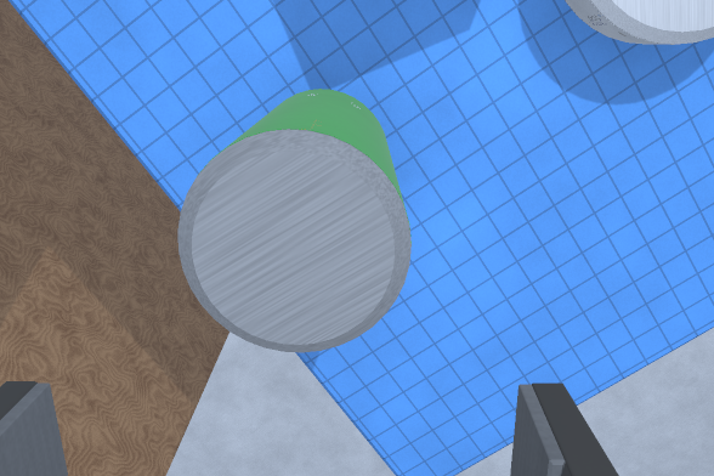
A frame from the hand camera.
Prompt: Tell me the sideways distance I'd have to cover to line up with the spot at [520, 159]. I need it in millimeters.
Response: 75 millimeters to the right

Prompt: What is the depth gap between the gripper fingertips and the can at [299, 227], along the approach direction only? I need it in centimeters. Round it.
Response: About 4 centimeters

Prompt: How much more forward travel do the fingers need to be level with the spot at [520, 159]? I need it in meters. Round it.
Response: About 0.18 meters

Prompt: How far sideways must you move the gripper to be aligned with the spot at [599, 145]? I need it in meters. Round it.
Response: 0.11 meters to the right

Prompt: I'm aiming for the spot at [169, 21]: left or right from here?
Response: Left

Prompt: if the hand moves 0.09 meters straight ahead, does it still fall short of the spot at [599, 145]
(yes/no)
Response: Yes

